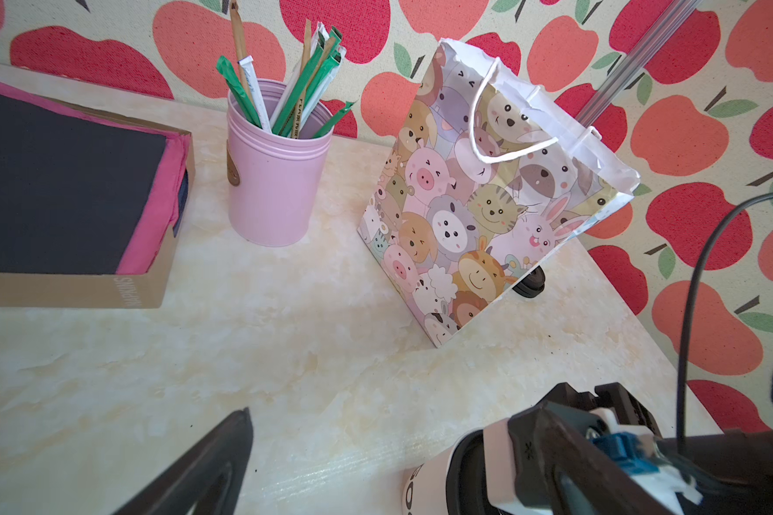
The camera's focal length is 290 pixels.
Which way and how far, on each of its three axes, should the hand travel to reach the cup seen at (426, 482)? Measure in centimetres. Don't use digits. Right by three centimetres, then down by eighteen centimetres, then forward by eight centimetres.
